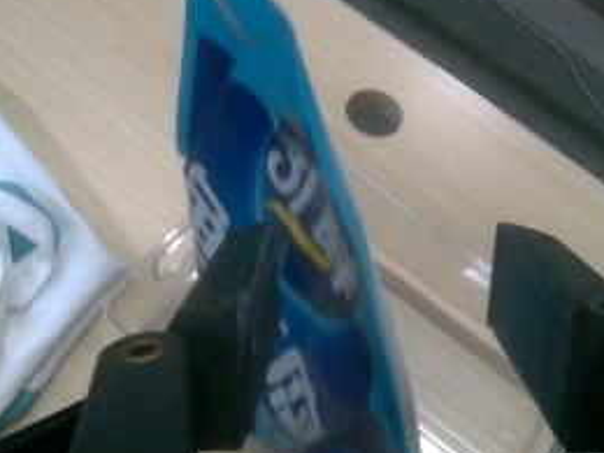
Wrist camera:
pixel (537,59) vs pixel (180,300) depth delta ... 95 cm.
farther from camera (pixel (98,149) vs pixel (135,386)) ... Pixel (98,149).
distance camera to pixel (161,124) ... 40 cm.
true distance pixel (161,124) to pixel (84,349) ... 17 cm.
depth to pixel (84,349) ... 33 cm.
